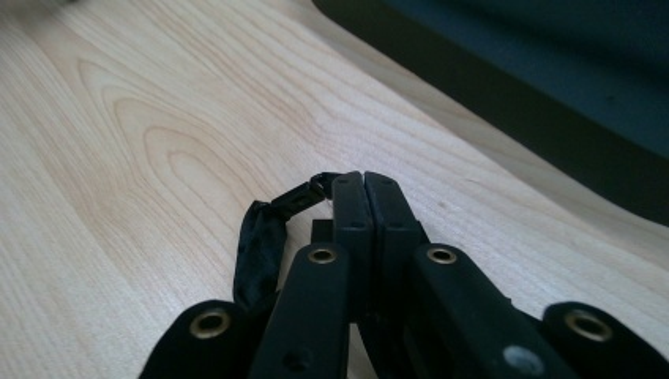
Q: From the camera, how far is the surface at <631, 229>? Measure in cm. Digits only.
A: 12.3
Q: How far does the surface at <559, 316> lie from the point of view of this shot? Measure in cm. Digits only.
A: 5.7
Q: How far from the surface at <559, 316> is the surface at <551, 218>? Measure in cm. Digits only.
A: 8.4
